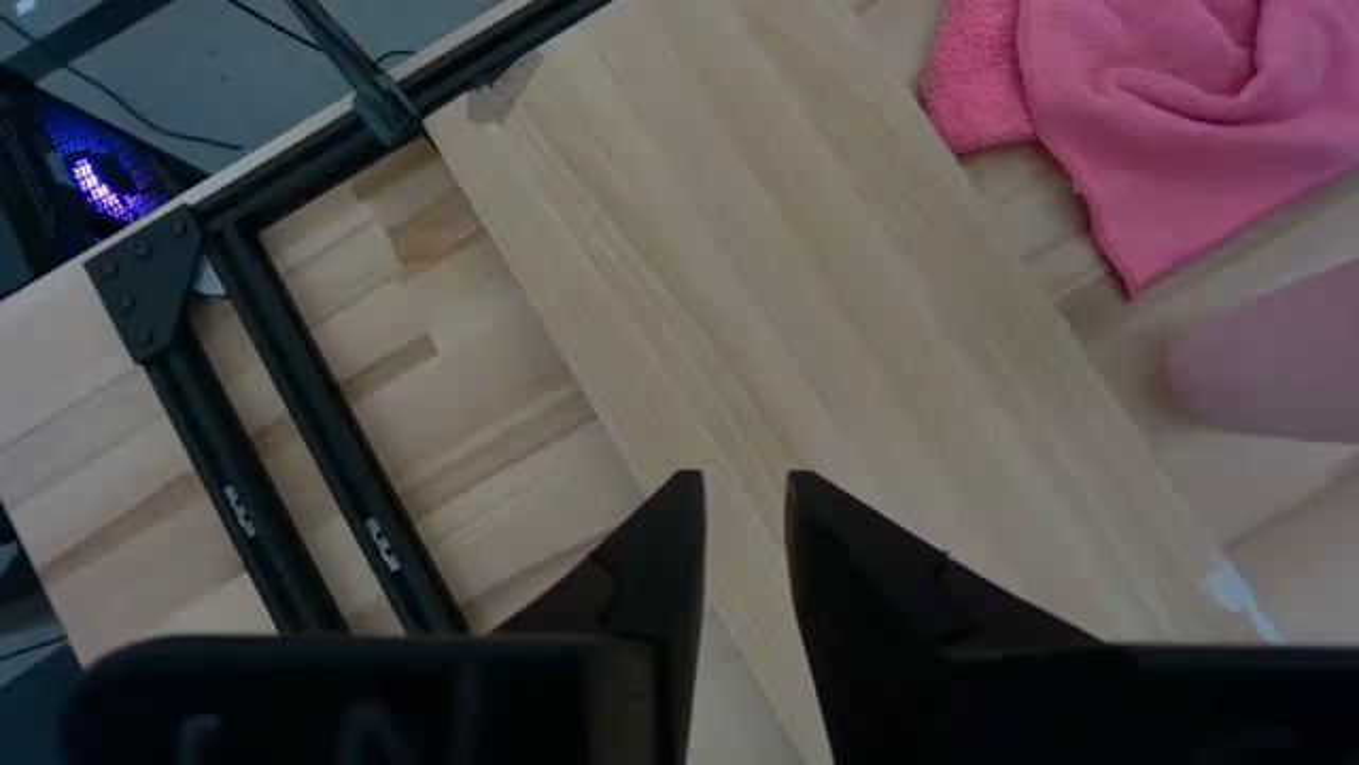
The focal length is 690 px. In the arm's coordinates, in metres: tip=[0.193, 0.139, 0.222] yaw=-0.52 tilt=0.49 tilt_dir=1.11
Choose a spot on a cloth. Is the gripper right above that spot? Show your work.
Cloth: at (1192, 94)
Where the gripper would land: (724, 495)
Gap right in the image ≈ 0.223 m
Gap up in the image ≈ 0.185 m
Image right, in the arm's axes = (cos(yaw), sin(yaw)) = (cos(-0.52), sin(-0.52)) = (0.868, -0.497)
Image up, in the arm's axes = (-sin(yaw), cos(yaw)) = (0.497, 0.868)
Move = gap right × image right + gap up × image up = 0.223 × (0.868, -0.497) + 0.185 × (0.497, 0.868) = (0.286, 0.050) m
New position = tip + move = (0.193, 0.139) + (0.286, 0.050) = (0.479, 0.189) m
Length of the move = √(0.286² + 0.050²) = 0.290 m
Lined up (within 0.02 m)? 0.290 ≥ 0.02, so no
